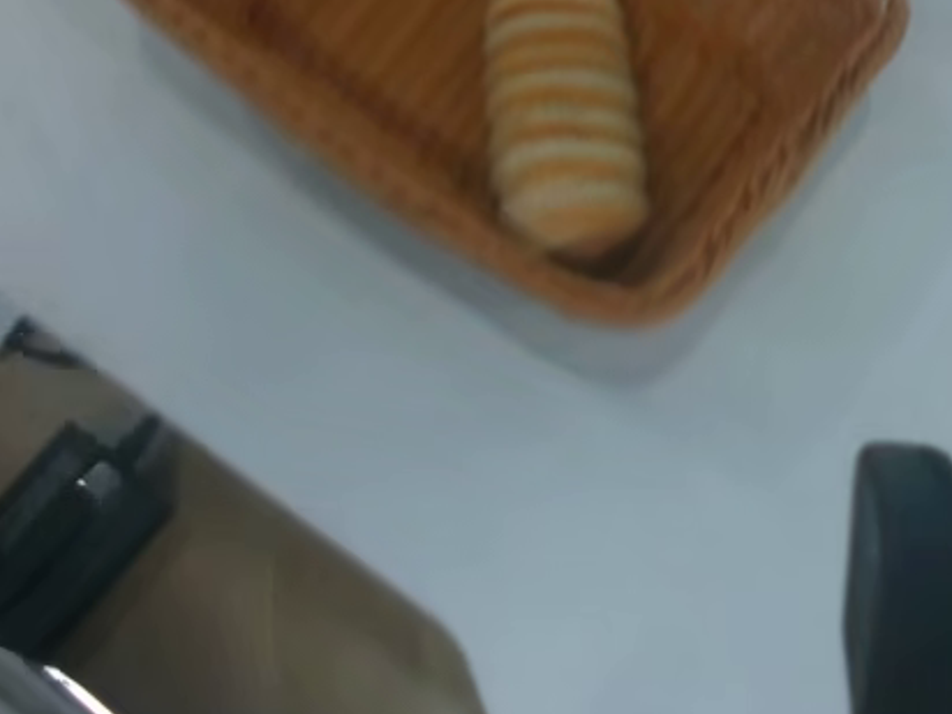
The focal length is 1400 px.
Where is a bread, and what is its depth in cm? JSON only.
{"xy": [562, 102], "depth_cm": 57.0}
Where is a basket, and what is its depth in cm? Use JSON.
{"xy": [643, 296], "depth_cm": 50.6}
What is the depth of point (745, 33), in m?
0.62
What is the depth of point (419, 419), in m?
0.58
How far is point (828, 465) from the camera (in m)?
0.58
